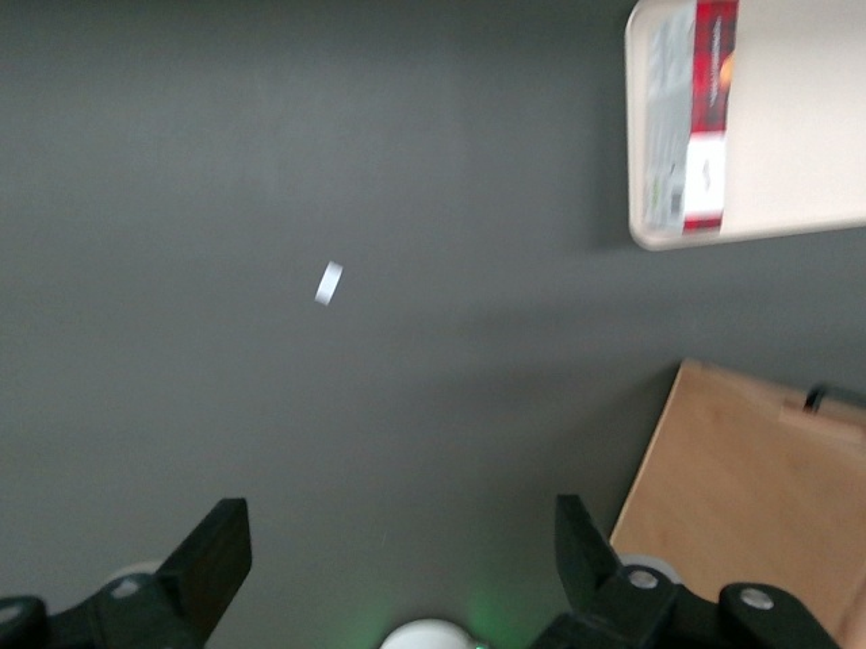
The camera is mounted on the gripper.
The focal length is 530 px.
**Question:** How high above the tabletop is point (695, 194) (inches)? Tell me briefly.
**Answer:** It's 3.7 inches up.

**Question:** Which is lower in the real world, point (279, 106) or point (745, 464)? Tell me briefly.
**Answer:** It's point (279, 106).

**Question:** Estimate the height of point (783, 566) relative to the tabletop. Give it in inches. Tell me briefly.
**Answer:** It's 10.0 inches up.

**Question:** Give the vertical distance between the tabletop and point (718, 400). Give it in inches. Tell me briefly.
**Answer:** Its height is 3.7 inches.

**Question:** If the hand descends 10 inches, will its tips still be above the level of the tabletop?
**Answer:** Yes

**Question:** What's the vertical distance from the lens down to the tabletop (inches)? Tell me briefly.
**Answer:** The camera is at 24.2 inches.

